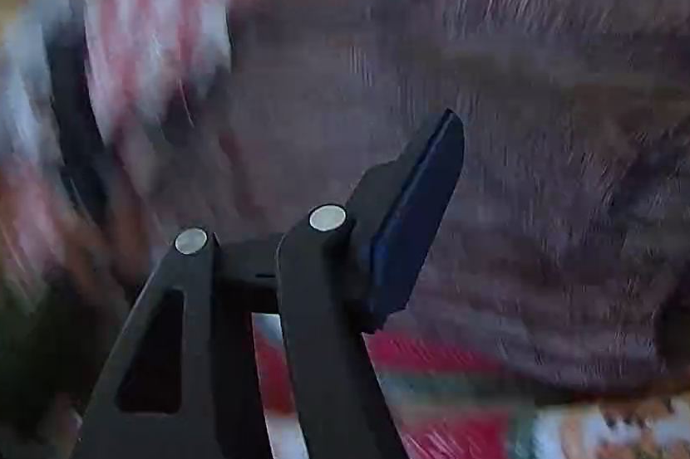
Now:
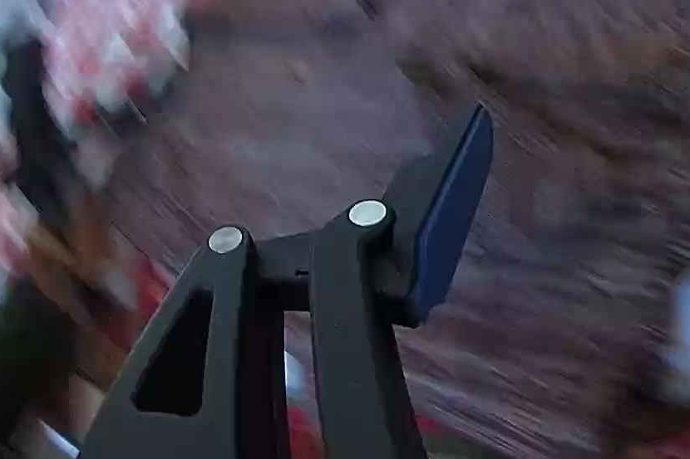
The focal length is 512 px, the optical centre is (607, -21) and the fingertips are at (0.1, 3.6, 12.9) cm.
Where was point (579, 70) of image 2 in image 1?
[616, 25]
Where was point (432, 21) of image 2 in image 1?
[475, 1]
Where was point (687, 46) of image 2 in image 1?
out of view
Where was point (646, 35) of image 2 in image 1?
out of view
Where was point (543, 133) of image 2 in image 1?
[584, 85]
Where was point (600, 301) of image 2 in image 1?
[647, 230]
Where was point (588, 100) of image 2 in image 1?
[626, 49]
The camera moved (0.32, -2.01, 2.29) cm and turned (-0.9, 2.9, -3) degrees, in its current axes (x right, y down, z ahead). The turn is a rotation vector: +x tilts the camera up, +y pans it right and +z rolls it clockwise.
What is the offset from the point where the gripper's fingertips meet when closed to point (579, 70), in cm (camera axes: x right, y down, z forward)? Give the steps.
Match in image 1: (616, 25)
Lens distortion: small
Without the rotation = (616, 25) rotated by (0.9, -2.9, 3) degrees = (588, 17)
Parallax in y = 17 - 70 = -53 px
Pixels from centre = 17 - (-21) = 38 px
Depth = (focal length · move down - pixels from centre · move ahead) / parallax = (512 · (-2.01) - 38 · 2.29) / (-53) = (-1029.12 - 87.02) / (-53) = -1116.14 / (-53) = 21.1 cm
Right of the camera = (x - centre x) · depth / focal length = (579 - 607) · 21.1 / 512 = -1.2 cm
Down from the camera = (y - centre y) · depth / focal length = (70 - (-21)) · 21.1 / 512 = 3.8 cm
Offset = (right, down, depth) - fingertips = (-1.2, 3.8, 21.1) - (0.1, 3.6, 12.9) = (-1.3, 0.2, 8.2) cm
Between the fingers? no
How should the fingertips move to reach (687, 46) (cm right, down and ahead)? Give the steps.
Match in image 1: out of view, so can't triangulate
Estimated depth ≈ 19.3 cm
Right of the camera = (x - centre x) · depth / focal length = (687 - 607) · 19.3 / 512 = 3.0 cm
Down from the camera = (y - centre y) · depth / focal length = (46 - (-21)) · 19.3 / 512 = 2.5 cm
Offset = (right, down, depth) - fingertips = (3.0, 2.5, 19.3) - (0.1, 3.6, 12.9) = (2.9, -1.1, 6.4) cm
Between the fingers? no
